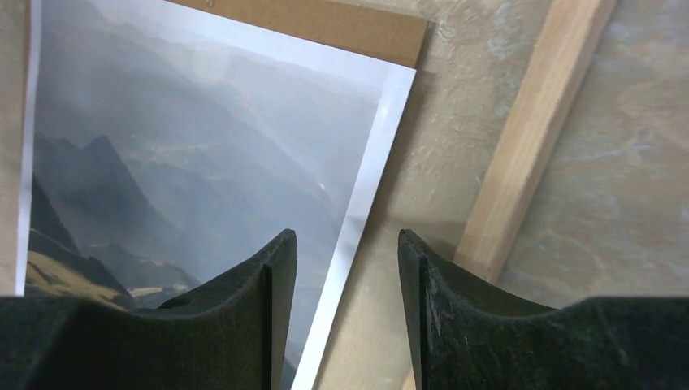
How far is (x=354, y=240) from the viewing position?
17.8 centimetres

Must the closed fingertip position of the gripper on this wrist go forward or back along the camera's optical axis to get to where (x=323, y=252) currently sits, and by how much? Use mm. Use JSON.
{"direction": "forward", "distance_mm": 36}

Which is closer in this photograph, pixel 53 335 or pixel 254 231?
pixel 53 335

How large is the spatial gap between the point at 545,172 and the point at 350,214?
0.088m

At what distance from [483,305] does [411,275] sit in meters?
0.044

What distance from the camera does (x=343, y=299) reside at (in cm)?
18.7

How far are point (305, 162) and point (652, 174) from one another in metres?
0.146

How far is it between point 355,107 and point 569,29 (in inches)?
3.46

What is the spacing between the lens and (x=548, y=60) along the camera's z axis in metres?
0.118

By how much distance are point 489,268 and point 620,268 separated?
50mm

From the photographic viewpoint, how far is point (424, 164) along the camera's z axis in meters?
0.160

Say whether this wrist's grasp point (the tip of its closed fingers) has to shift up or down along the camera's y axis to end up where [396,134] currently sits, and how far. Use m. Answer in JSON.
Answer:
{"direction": "up", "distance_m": 0.046}

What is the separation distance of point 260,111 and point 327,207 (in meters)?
0.064

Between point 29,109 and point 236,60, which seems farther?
point 29,109

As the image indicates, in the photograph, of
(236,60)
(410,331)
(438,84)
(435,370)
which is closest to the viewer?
(435,370)

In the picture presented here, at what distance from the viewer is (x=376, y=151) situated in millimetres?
165

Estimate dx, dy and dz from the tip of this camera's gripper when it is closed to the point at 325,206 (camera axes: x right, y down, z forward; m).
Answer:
(-0.012, -0.012, 0.033)

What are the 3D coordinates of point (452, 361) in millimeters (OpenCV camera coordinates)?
(20, 32, 70)

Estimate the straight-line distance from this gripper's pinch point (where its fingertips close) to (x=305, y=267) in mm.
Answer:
53

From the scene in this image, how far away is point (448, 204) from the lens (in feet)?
0.519

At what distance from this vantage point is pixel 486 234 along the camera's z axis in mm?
134

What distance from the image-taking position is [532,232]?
0.478ft

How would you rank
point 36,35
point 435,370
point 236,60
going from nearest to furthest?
point 435,370 → point 236,60 → point 36,35

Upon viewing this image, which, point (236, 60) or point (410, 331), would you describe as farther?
point (236, 60)

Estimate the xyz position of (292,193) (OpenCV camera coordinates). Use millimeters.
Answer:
(-31, -4, 189)

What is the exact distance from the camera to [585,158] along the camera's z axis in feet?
0.442

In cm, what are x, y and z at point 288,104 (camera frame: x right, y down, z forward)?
(-3.3, -5.0, 18.3)
